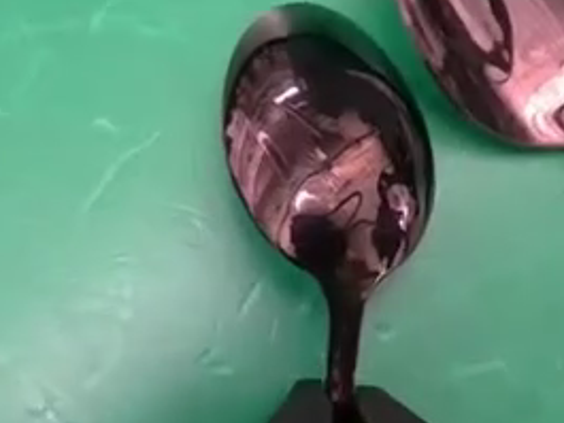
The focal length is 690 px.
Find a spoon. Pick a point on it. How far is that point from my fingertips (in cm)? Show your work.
Where the fingertips would meet: pixel (341, 418), depth ≈ 11.0 cm
Spoon: pixel (324, 128), depth ≈ 9.3 cm
Forward = object depth − fingertip depth = 9.3 − 11.0 = -1.7 cm
Right of the fingertips ≈ -0.4 cm
Down from the fingertips ≈ -4.2 cm
Straight-line distance = √(forward² + right² + down²) = √((-1.7)² + (-0.4)² + (-4.2)²) = 4.5 cm
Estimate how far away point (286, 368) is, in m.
0.100
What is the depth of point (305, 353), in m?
0.101
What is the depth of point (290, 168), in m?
0.093
